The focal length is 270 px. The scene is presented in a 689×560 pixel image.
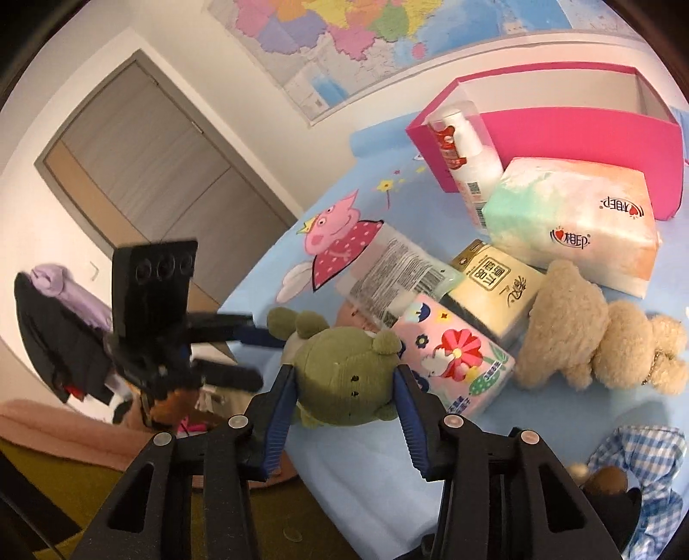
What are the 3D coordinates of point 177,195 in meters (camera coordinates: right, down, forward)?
(-0.918, -0.585, 1.138)

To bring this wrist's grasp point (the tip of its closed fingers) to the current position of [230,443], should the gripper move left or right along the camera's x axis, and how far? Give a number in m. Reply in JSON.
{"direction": "left", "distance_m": 0.035}

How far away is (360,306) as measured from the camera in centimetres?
21.7

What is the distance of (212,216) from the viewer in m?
1.274

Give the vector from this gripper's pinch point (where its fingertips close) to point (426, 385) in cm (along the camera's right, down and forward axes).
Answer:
(4.2, 0.8, 0.5)

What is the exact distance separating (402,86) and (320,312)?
468 mm

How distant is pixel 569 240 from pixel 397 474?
17.7 centimetres

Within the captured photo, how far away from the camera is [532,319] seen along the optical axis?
114mm

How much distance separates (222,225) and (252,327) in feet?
4.373

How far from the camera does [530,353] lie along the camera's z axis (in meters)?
0.111

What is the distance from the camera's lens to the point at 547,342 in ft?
0.329

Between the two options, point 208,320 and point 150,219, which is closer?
point 208,320

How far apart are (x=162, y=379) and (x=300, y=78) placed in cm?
76.6

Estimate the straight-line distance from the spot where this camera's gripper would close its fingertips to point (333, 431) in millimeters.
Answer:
81

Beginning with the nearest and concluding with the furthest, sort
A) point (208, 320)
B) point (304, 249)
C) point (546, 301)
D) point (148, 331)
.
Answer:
point (546, 301) → point (148, 331) → point (208, 320) → point (304, 249)

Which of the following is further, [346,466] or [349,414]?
[346,466]

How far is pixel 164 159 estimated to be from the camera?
102.5cm

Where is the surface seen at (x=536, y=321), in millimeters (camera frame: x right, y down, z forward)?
(98, 9, 111)

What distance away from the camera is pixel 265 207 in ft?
4.613

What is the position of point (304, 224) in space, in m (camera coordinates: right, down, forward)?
(-0.077, -0.146, 0.471)

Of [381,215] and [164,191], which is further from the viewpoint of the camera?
[164,191]

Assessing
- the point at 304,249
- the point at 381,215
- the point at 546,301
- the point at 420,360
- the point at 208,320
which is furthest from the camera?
the point at 304,249

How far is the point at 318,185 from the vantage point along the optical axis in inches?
42.50

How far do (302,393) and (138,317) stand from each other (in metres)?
0.156

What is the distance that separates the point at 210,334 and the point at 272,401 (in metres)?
0.166

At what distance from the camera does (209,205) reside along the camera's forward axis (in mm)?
1247

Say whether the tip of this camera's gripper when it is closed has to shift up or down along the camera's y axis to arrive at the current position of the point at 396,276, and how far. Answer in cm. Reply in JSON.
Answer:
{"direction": "up", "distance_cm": 5.7}
